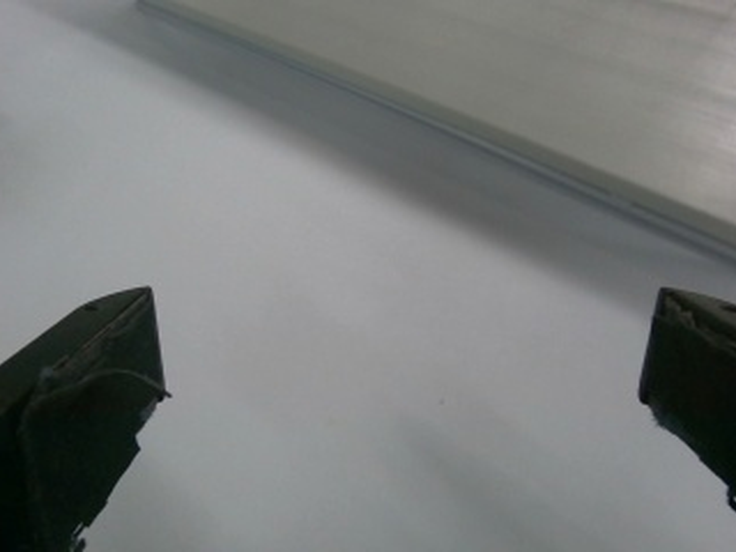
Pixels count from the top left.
What's the camera's distance to pixel column 104, row 279 in cm? 20.8 centimeters
Any idea how far pixel column 461, row 102 is from pixel column 104, row 279 in cm? 17.5 centimeters
Judge whether pixel column 226, row 60 lies more than 10 centimeters away from the camera. yes
Camera distance of pixel column 79, row 178 in cm? 24.4 centimeters
